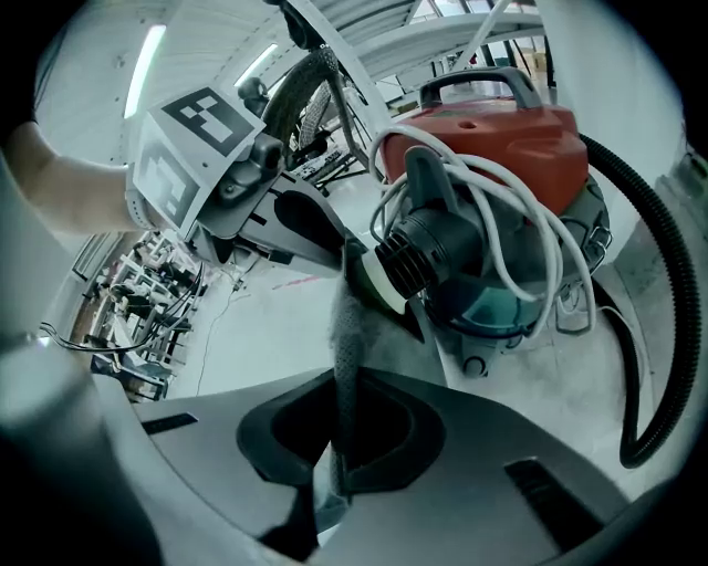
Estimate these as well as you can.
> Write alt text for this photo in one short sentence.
A fisheye view shows a gripper in front of a red vacuum-like machine in a cluttered workspace.
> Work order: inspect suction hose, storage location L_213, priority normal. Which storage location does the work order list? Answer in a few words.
L_213
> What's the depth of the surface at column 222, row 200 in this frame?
8.8 centimetres
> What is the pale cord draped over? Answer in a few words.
The red and dark vacuum-like machine
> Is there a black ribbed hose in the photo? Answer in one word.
Yes
